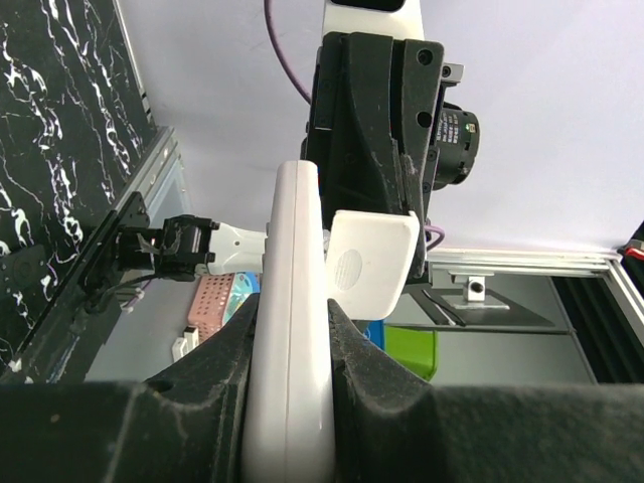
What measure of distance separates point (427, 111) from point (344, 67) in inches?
1.81

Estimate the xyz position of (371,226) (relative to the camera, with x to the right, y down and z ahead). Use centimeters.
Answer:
(1.8, -0.5, 16.0)

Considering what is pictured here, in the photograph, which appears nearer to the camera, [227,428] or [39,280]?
[227,428]

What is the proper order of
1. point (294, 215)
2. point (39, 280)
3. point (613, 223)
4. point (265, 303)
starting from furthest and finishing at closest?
point (613, 223) > point (39, 280) > point (294, 215) > point (265, 303)

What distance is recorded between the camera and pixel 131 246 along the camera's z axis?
60.2 cm

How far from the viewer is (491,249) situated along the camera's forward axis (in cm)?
98.2

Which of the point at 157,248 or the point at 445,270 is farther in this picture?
the point at 445,270

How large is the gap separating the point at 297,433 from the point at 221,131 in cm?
79.2

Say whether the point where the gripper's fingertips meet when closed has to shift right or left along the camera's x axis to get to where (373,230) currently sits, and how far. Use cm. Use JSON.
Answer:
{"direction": "right", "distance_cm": 2.9}

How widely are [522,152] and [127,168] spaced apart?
0.680m

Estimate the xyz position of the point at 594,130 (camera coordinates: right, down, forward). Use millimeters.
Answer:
(466, -191, 765)

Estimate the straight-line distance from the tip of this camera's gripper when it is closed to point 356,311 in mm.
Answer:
37

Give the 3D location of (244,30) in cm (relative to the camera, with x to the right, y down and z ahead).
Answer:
(-12.3, -33.2, 67.9)

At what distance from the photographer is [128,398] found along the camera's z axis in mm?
39

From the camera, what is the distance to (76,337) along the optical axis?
1.722 feet

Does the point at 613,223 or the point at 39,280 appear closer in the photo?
the point at 39,280

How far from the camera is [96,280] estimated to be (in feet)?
1.822

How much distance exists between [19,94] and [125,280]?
29.8cm

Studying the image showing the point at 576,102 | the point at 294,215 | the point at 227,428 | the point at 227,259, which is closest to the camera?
the point at 227,428

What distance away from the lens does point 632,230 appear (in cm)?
93.2

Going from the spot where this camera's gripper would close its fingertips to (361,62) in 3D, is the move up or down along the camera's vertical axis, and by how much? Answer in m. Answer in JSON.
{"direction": "up", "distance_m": 0.106}

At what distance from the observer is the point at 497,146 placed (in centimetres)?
79.8

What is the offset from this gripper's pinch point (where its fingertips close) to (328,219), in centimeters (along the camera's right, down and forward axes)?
(1.3, -3.1, 8.6)

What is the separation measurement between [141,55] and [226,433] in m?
0.778

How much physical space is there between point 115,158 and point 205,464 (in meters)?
0.633

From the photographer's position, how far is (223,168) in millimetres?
863

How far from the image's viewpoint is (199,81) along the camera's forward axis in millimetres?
738
